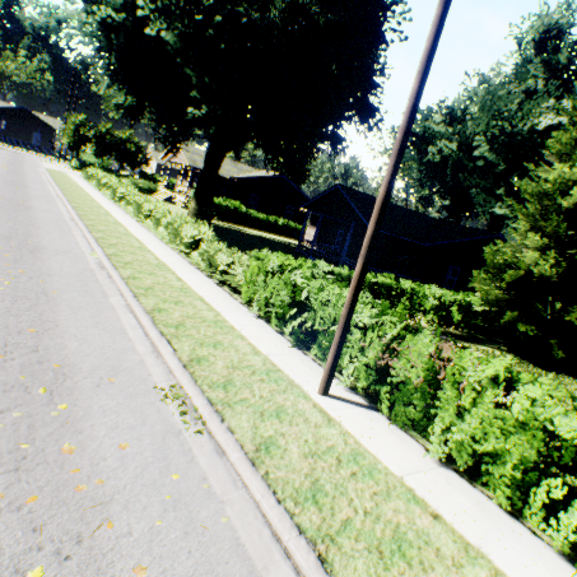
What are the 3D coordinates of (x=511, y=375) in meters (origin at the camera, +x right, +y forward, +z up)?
(3.54, 6.11, -1.38)

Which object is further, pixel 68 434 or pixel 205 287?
pixel 205 287

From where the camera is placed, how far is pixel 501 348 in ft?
56.8

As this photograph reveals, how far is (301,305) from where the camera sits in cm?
1129

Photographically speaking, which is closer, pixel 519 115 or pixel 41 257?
pixel 41 257

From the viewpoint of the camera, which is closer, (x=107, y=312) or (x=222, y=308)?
(x=107, y=312)

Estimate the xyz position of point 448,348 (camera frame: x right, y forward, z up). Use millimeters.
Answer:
(5977, 14534, -2232)

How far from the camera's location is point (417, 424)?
22.5ft

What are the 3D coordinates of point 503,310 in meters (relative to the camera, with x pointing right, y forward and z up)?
(8.98, 16.09, -0.92)

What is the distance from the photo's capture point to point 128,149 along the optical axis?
192 feet

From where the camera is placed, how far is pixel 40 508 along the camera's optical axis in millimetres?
3925

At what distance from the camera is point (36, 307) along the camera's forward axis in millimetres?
8424

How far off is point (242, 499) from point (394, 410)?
3.31 metres

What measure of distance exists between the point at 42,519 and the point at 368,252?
545cm

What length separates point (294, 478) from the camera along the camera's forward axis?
196 inches

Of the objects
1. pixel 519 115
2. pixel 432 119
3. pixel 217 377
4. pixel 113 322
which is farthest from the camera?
pixel 432 119

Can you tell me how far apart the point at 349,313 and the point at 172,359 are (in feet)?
10.5

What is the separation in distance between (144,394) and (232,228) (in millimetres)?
32655

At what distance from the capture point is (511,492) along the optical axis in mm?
5348

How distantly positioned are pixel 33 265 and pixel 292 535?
991 cm

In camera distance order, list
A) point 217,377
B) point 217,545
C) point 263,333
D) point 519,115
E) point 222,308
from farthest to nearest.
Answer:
point 519,115
point 222,308
point 263,333
point 217,377
point 217,545

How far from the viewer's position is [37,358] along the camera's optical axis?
653 cm

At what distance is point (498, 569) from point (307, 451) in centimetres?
259
